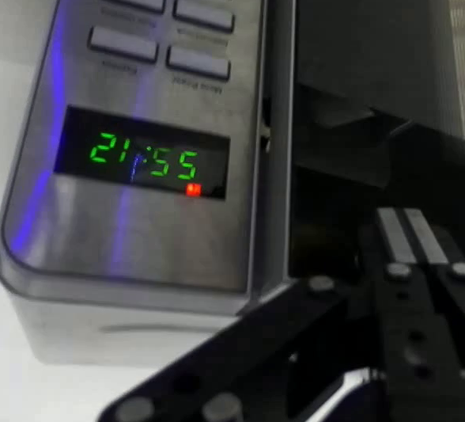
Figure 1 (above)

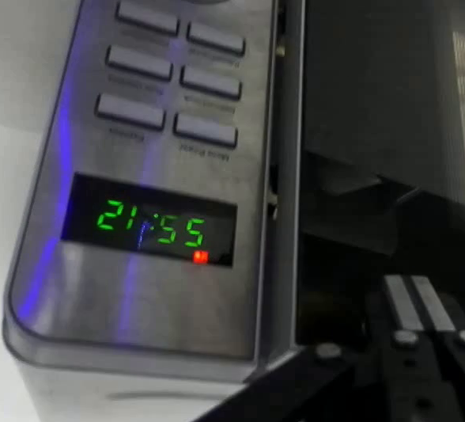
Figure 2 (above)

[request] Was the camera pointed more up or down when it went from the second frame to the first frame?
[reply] down
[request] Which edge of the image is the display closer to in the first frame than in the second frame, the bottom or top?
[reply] top
